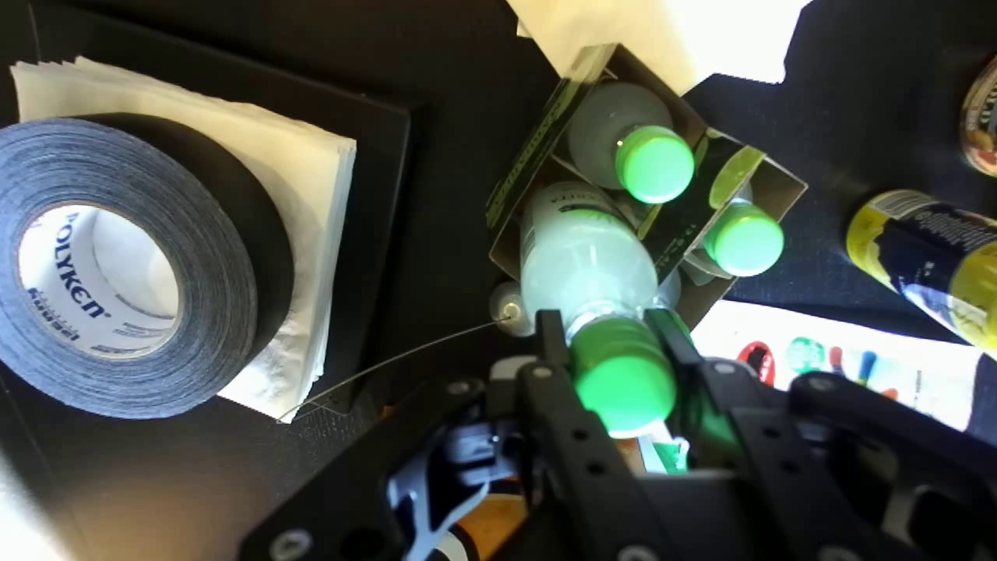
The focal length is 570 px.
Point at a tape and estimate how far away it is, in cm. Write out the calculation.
Location: (126, 351)
Edge pixels: (146, 116), (146, 418)
Span in pixels = 418 - 116 = 302 px
Real span ≈ 15.7 cm
Distance from the camera = focal length * real span / span in pixels = 570 * 15.7 / 302 = 29.6 cm
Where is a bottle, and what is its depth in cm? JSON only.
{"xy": [604, 129], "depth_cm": 24.6}
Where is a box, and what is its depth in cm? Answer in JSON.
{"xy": [673, 223], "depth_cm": 24.8}
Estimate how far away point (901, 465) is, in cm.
10.2
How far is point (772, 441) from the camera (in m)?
0.10
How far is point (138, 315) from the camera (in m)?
0.33
